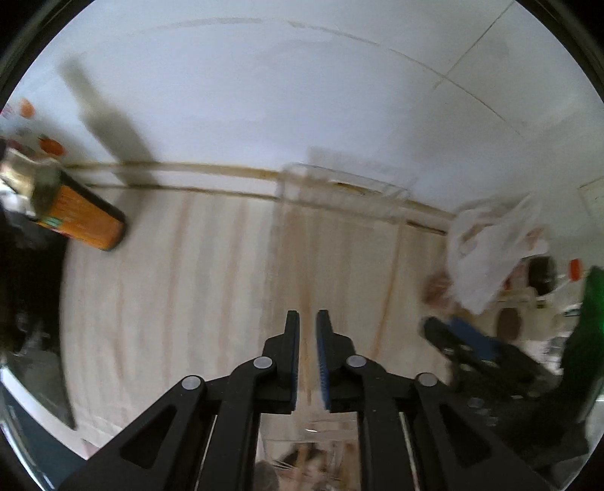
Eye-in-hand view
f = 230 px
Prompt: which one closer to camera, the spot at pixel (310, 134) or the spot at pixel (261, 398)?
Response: the spot at pixel (261, 398)

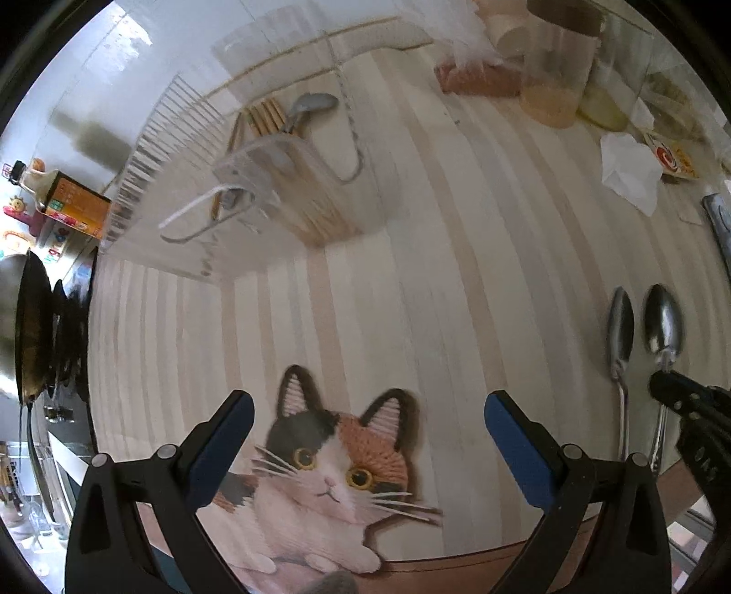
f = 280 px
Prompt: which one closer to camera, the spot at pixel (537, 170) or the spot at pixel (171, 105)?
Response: the spot at pixel (537, 170)

